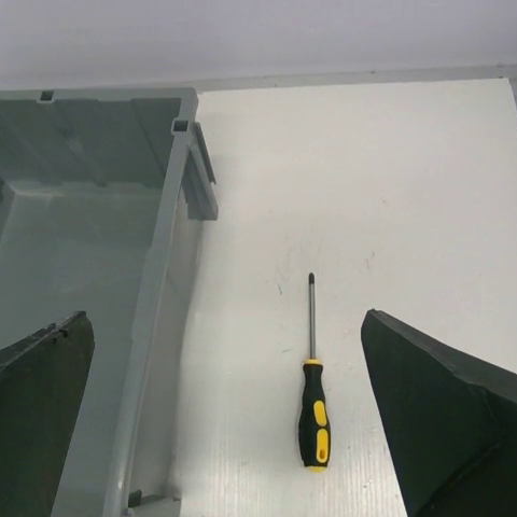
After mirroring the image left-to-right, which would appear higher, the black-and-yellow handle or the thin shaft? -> the thin shaft
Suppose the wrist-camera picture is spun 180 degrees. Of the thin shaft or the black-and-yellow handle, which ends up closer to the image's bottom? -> the thin shaft
